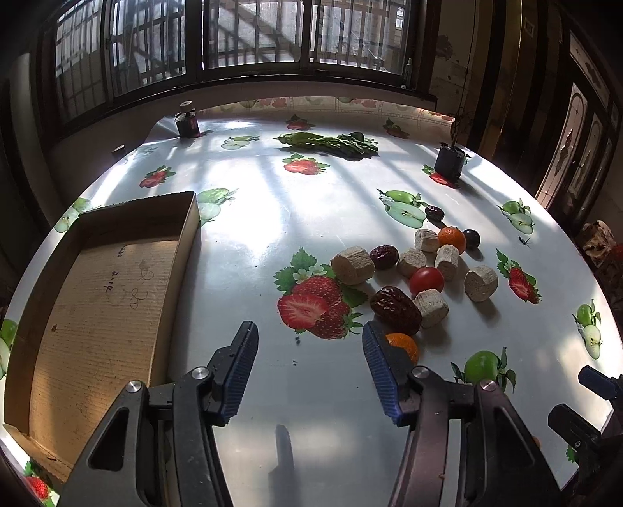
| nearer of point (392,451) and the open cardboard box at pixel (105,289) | point (392,451) |
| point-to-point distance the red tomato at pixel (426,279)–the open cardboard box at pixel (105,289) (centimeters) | 31 |
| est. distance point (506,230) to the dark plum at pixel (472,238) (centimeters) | 14 |
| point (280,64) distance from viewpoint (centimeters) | 96 |
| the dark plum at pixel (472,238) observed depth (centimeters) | 24 |
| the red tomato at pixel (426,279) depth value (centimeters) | 18 |
